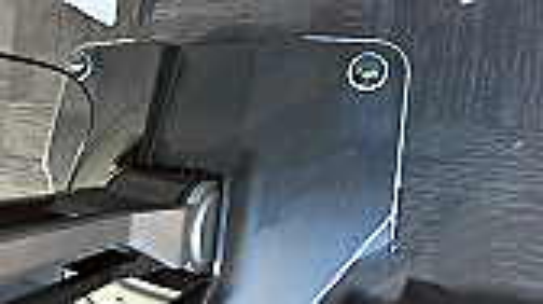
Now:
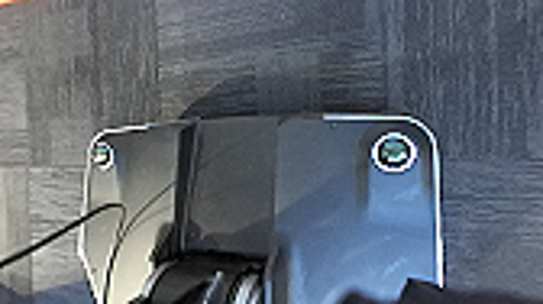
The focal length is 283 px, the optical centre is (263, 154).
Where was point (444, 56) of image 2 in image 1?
[432, 21]
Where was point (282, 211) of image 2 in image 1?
[252, 127]
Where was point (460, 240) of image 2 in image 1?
[423, 202]
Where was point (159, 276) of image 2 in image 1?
[118, 174]
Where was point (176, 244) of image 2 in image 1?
[142, 156]
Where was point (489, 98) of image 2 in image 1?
[469, 66]
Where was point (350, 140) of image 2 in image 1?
[328, 61]
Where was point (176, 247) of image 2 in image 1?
[142, 160]
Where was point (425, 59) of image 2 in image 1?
[413, 23]
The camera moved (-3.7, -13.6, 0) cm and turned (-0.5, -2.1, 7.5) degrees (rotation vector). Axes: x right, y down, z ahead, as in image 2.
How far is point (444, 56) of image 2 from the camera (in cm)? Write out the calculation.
Match in image 1: (432, 21)
Lens distortion: small
With the camera's turn undone = (432, 21) rotated by (0.5, 2.1, -7.5) degrees = (427, -7)
Parallax in y = -7 − 56 = -63 px
Pixels from centre = -7 − 154 = -161 px
Depth = (focal length × move down − pixels from centre × move ahead) ÷ parallax = (283 × (-13.6) − (-161) × 0) ÷ (-63) = (-3848.8 − 0) ÷ (-63) = -3848.8 ÷ (-63) = 61.1 cm
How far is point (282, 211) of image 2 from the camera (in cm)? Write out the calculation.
Match in image 1: (252, 127)
Lens distortion: small
With the camera's turn undone = (252, 127) rotated by (0.5, 2.1, -7.5) degrees = (259, 126)
Parallax in y = 126 − 211 = -85 px
Pixels from centre = 126 − 154 = -28 px
Depth = (focal length × move down − pixels from centre × move ahead) ÷ parallax = (283 × (-13.6) − (-28) × 0) ÷ (-85) = (-3848.8 − 0) ÷ (-85) = -3848.8 ÷ (-85) = 45.3 cm
